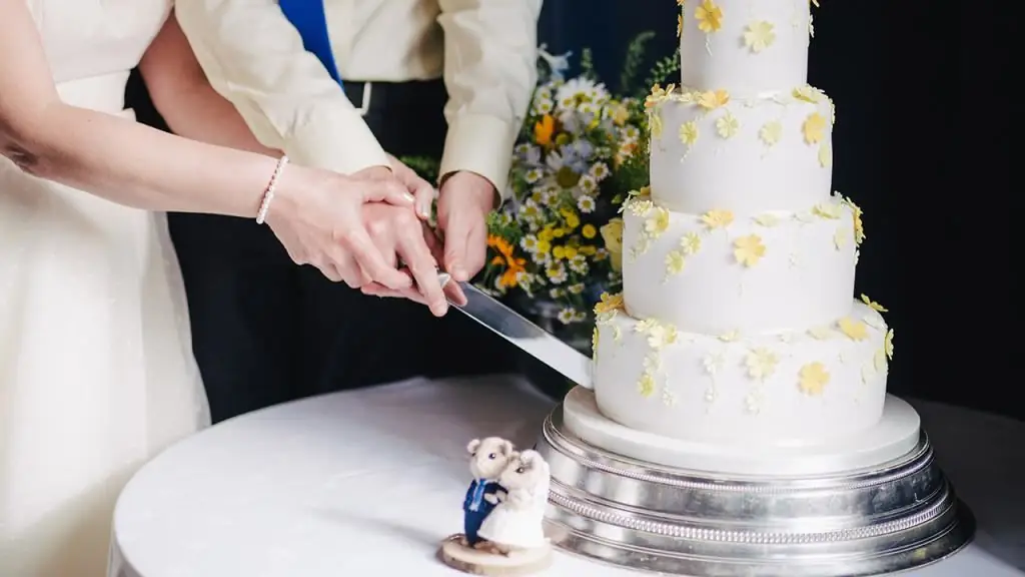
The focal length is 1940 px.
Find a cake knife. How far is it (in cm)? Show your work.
Position in the image: (522, 332)
Edge pixels: (437, 276), (590, 377)
Span in the image = √((590 − 437)² + (377 − 276)²) = 183 px
Actual span ≈ 17.1 cm
Depth = focal length × actual span / span in the image = 1940 × 17.1 / 183 = 181.3 cm
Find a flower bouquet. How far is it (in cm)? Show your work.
Position in the image: (570, 192)
Edge pixels: (537, 322), (641, 35)
Span in the image = √((641 − 537)² + (322 − 35)²) = 305 px
Actual span ≈ 32.6 cm
Depth = focal length × actual span / span in the image = 1940 × 32.6 / 305 = 207.4 cm
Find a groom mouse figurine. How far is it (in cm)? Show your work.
Position in the image: (482, 483)
Edge pixels: (467, 545), (495, 437)
Span in the image = √((495 − 467)² + (545 − 437)²) = 112 px
Actual span ≈ 9.4 cm
Depth = focal length × actual span / span in the image = 1940 × 9.4 / 112 = 162.8 cm
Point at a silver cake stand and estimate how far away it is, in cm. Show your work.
Position in the image: (750, 514)
Edge pixels: (550, 502), (974, 527)
Span in the image = √((974 − 550)² + (527 − 502)²) = 425 px
Actual span ≈ 35.8 cm
Depth = focal length × actual span / span in the image = 1940 × 35.8 / 425 = 163.4 cm
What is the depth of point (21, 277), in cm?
188.7
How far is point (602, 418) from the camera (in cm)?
173.3
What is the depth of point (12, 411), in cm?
188.5
